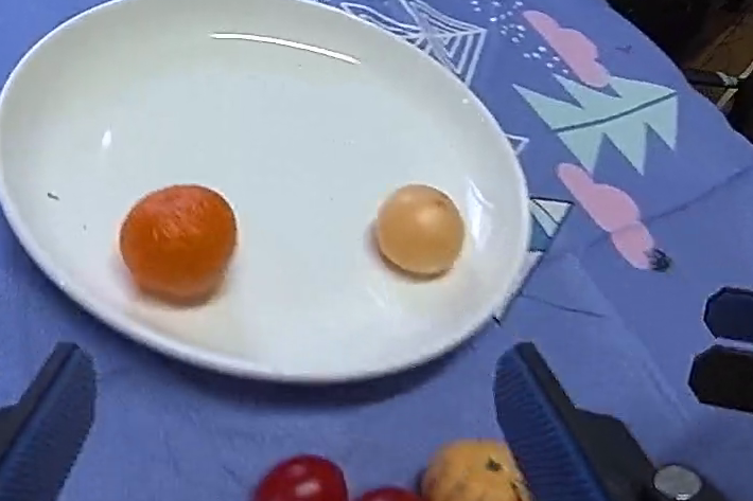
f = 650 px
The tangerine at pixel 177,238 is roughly 1.7 in across.
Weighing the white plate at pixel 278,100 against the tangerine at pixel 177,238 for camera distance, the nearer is the tangerine.
